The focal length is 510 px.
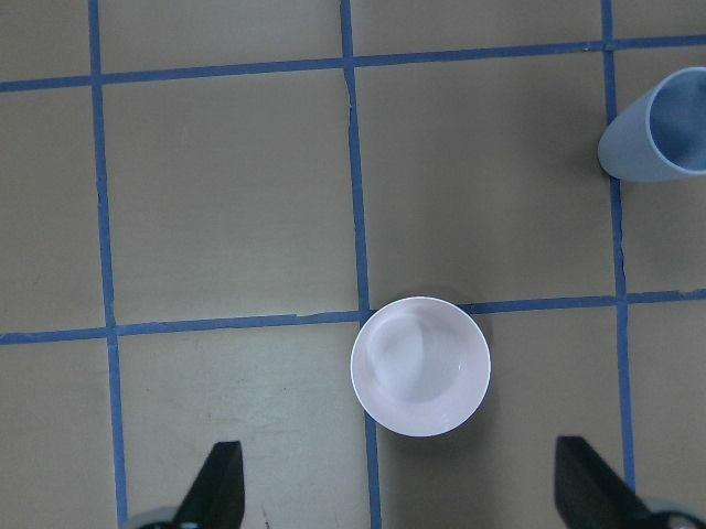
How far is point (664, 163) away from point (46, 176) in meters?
0.54

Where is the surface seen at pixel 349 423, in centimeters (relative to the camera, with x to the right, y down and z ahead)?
(-0.8, 15.2, 48.4)

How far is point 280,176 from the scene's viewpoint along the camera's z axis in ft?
1.59

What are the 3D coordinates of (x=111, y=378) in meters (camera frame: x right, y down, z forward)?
(-0.235, 0.110, 0.488)

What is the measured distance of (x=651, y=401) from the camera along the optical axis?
479 mm

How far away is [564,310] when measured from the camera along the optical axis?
48.1 centimetres

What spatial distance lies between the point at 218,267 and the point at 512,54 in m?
0.34

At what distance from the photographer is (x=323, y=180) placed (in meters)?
0.48

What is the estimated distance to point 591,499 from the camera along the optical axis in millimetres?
123

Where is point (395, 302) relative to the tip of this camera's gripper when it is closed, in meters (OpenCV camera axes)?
(0.022, -0.024, 0.294)

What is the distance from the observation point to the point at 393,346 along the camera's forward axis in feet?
1.58

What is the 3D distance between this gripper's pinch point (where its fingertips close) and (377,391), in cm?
32.5

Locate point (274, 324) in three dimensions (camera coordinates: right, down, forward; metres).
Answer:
(-0.080, 0.058, 0.485)

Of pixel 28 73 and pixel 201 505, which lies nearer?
pixel 201 505

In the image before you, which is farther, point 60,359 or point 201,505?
point 60,359

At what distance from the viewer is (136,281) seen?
48.7 cm

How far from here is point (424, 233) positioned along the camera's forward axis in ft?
1.58

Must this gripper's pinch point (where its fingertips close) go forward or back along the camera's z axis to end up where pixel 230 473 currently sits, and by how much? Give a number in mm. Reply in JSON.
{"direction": "back", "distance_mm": 28}

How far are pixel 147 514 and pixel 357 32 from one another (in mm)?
502

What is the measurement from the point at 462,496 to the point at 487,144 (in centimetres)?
33.3

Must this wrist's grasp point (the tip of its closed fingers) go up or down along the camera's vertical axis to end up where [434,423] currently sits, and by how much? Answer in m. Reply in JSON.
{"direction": "down", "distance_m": 0.085}

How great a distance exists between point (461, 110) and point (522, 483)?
0.36 meters

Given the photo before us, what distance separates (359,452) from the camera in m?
0.48

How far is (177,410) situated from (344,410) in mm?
160
